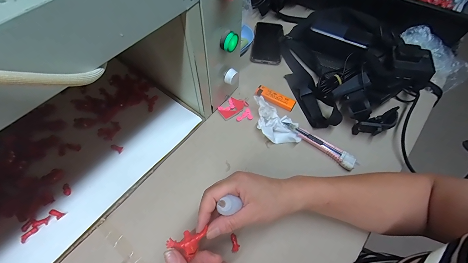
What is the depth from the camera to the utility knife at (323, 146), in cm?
40.2
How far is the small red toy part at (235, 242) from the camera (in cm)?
32.3
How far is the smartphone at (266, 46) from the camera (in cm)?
53.9
